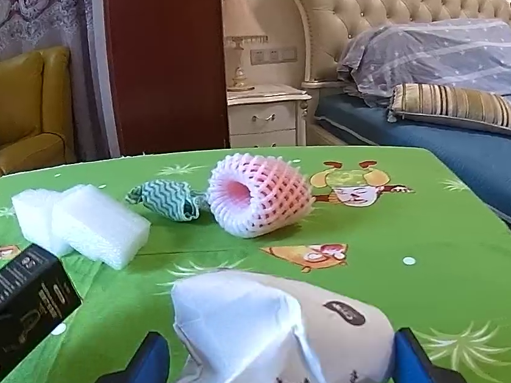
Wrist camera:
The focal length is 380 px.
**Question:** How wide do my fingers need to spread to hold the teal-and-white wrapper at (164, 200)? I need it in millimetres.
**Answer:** The true width of the teal-and-white wrapper at (164, 200) is 39 mm.

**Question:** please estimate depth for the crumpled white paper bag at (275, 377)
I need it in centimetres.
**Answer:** The estimated depth of the crumpled white paper bag at (275, 377) from the camera is 9.2 cm.

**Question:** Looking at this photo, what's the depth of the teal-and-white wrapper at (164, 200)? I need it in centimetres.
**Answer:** From the lens, the teal-and-white wrapper at (164, 200) is about 36.7 cm away.

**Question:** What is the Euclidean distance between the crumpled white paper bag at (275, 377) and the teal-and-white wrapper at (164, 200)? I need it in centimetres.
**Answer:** The distance of the crumpled white paper bag at (275, 377) from the teal-and-white wrapper at (164, 200) is about 30.8 cm.

